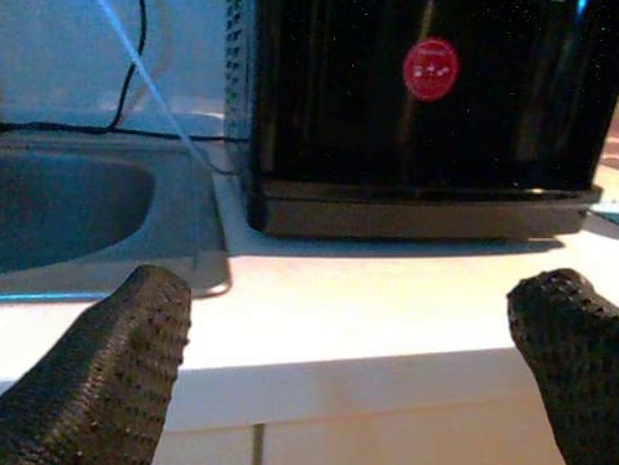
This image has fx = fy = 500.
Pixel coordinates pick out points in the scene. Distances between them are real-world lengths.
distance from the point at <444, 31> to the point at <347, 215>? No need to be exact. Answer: 6 inches
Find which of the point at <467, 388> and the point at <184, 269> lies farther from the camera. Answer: the point at <184, 269>
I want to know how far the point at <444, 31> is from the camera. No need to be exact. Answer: 15 inches
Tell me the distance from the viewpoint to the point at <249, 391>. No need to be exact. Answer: 9 inches
